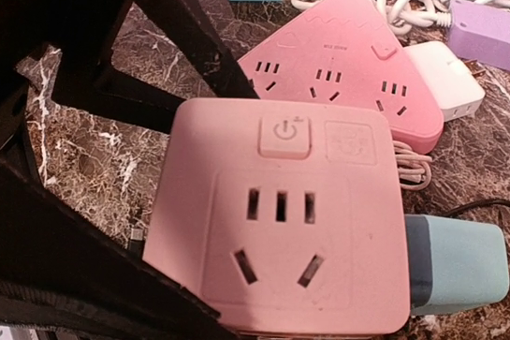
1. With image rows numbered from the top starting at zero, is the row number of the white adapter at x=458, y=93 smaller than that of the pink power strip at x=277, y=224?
yes
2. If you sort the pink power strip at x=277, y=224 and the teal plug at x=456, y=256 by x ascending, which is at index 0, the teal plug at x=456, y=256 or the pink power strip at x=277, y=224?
the pink power strip
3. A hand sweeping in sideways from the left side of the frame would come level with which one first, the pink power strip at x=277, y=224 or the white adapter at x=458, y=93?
the pink power strip
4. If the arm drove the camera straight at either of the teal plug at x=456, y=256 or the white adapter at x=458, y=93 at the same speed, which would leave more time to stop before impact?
the white adapter
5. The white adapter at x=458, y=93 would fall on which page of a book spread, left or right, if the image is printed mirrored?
left
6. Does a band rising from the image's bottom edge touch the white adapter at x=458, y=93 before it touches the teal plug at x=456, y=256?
no
